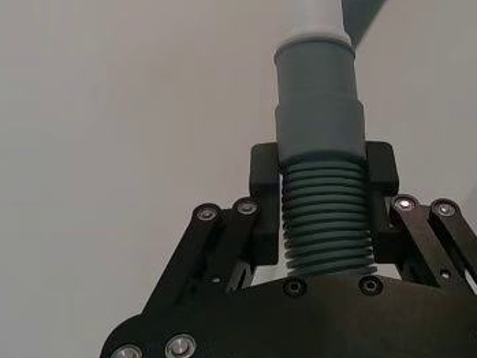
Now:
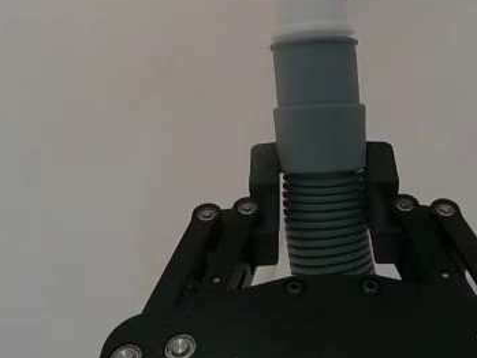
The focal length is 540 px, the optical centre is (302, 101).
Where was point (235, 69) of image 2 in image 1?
[242, 70]
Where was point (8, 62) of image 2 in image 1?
[17, 59]
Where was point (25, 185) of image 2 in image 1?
[32, 185]
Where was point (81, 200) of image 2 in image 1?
[87, 200]
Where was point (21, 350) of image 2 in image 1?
[26, 352]
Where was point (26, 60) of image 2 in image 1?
[35, 58]
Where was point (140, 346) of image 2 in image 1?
on the gripper
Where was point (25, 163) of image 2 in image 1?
[32, 162]
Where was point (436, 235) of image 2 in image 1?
on the gripper
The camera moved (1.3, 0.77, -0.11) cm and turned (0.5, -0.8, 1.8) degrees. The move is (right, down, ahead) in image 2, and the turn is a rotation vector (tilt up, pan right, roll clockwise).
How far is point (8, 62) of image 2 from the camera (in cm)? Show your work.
In image 1: (17, 59)
Lens distortion: small
Without the rotation = (17, 59) rotated by (-0.5, 0.8, -1.8) degrees = (26, 73)
Disparity in x = 26 - 8 = 18 px
Pixels from centre = 26 - 302 = -276 px
Depth = (focal length · move right - pixels from centre · move ahead) / disparity = (540 · 1.3 - (-276) · (-0.11)) / 18 = (702 - 30.36) / 18 = 671.64 / 18 = 37.3 cm
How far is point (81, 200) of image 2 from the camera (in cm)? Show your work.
In image 1: (87, 200)
Lens distortion: small
Without the rotation = (87, 200) rotated by (-0.5, 0.8, -1.8) degrees = (99, 211)
Disparity in x = 99 - 81 = 18 px
Pixels from centre = 99 - 302 = -203 px
Depth = (focal length · move right - pixels from centre · move ahead) / disparity = (540 · 1.3 - (-203) · (-0.11)) / 18 = (702 - 22.33) / 18 = 679.67 / 18 = 37.8 cm
